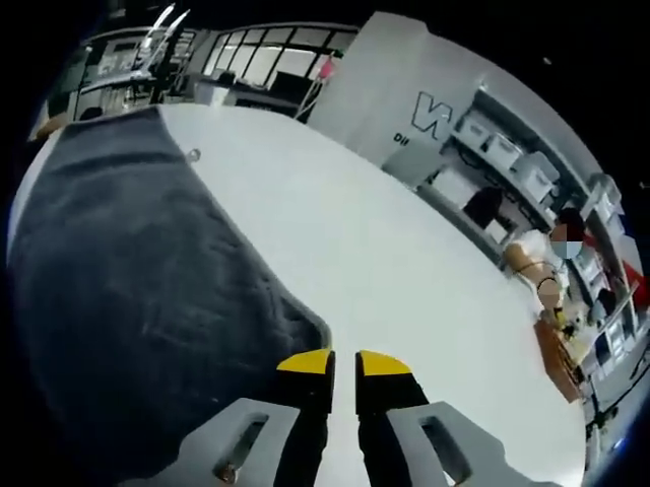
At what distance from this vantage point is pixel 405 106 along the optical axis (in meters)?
2.01

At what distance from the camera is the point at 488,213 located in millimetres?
1746

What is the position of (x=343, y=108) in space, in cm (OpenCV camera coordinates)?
(9.6, -183.0, 227.6)

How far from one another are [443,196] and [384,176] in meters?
1.32

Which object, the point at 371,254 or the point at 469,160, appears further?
the point at 469,160

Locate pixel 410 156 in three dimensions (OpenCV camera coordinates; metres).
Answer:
(0.616, -0.799, 1.586)

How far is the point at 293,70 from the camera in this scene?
2.92 metres

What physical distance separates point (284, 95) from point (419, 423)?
3.39m

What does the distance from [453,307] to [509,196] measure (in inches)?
93.12

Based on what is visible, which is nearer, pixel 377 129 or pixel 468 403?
pixel 468 403

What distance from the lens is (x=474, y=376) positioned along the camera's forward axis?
0.682ft

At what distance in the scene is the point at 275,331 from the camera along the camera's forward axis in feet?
0.49

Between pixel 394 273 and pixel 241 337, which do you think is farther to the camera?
pixel 394 273

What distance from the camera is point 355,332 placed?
190mm

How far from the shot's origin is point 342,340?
177 millimetres

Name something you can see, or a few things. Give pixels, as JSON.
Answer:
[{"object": "seated person", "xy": [538, 259]}, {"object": "grey towel", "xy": [132, 284]}]

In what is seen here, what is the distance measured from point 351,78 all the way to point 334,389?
299.2 centimetres

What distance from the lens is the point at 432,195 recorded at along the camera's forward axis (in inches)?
63.85
